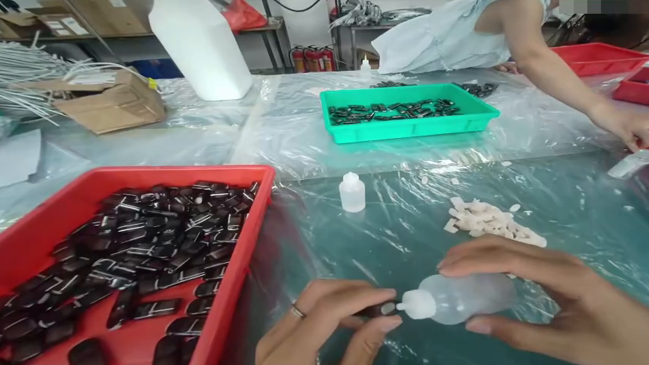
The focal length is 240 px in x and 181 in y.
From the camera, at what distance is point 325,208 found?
14.29 inches

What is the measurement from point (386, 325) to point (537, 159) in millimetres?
472

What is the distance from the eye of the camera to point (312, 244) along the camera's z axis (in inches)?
12.58

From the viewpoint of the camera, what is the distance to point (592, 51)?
24.73 inches

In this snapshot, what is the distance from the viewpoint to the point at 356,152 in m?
0.472

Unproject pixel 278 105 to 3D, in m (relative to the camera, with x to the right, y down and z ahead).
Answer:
(-0.124, -0.289, 0.689)

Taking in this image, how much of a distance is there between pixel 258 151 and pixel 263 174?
0.150 metres

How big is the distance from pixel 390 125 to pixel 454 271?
1.340 ft

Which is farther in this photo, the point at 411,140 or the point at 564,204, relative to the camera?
the point at 411,140

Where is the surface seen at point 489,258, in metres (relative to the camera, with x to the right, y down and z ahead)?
(0.108, 0.066, 0.143)

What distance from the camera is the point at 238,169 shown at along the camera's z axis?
0.389m

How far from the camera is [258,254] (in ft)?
1.073

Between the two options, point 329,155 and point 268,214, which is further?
point 329,155

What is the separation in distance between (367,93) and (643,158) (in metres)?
0.598

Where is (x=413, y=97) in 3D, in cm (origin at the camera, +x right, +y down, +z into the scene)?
(25.2, -32.3, 62.8)

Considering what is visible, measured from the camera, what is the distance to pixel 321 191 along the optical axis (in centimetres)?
39.4

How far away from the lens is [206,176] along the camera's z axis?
1.284ft

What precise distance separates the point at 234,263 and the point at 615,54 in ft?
4.308

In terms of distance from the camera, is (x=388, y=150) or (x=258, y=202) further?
(x=388, y=150)

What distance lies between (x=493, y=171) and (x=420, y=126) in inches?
7.41

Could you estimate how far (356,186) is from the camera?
31.1 cm
